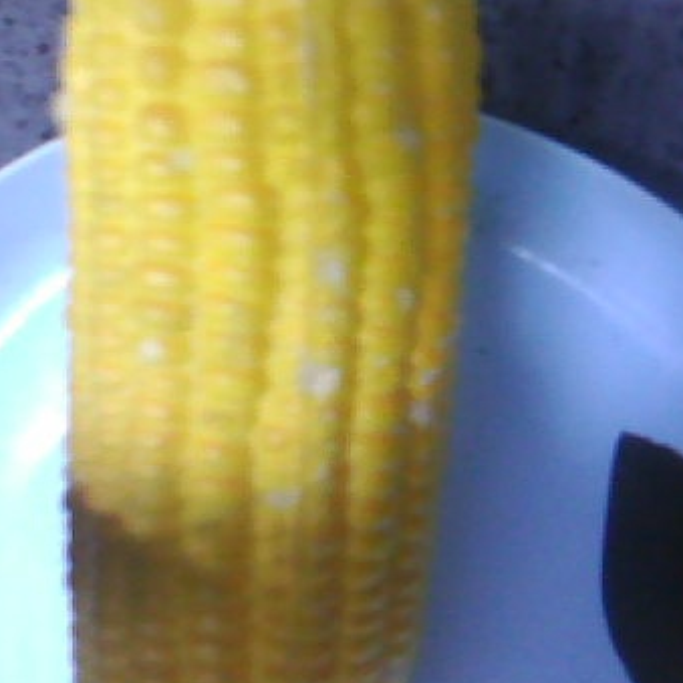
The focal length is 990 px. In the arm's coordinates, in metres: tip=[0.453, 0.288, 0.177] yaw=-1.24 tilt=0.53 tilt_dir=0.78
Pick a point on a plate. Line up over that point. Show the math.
Plate: pixel (611, 323)
Where the gripper would land: (305, 553)
Gap right in the picture ~ 0.038 m
Gap up in the picture ~ 0.028 m
Picture right, in the arm's axes = (cos(yaw), sin(yaw)) = (cos(-1.24), sin(-1.24)) = (0.325, -0.946)
Picture up, in the arm's axes = (-sin(yaw), cos(yaw)) = (0.946, 0.325)
Move = gap right * picture right + gap up * picture up = 0.038 * (0.325, -0.946) + 0.028 * (0.946, 0.325) = (0.039, -0.027) m
Target = tip + move = (0.453, 0.288) + (0.039, -0.027) = (0.492, 0.261) m
Length of the move = sqrt(0.039**2 + (-0.027)**2) = 0.047 m
Lined up already (within 0.02 m)? 0.047 >= 0.02, so no
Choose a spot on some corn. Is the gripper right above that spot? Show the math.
Corn: pixel (270, 107)
Where the gripper would land: (305, 553)
Gap right in the picture ~ 0.004 m
Gap up in the picture ~ 0.047 m
Picture right, in the arm's axes = (cos(yaw), sin(yaw)) = (cos(-1.24), sin(-1.24)) = (0.325, -0.946)
Picture up, in the arm's axes = (-sin(yaw), cos(yaw)) = (0.946, 0.325)
Move = gap right * picture right + gap up * picture up = 0.004 * (0.325, -0.946) + 0.047 * (0.946, 0.325) = (0.046, 0.011) m
Target = tip + move = (0.453, 0.288) + (0.046, 0.011) = (0.499, 0.299) m
Length of the move = sqrt(0.046**2 + 0.011**2) = 0.047 m
Lined up (within 0.02 m)? 0.047 >= 0.02, so no
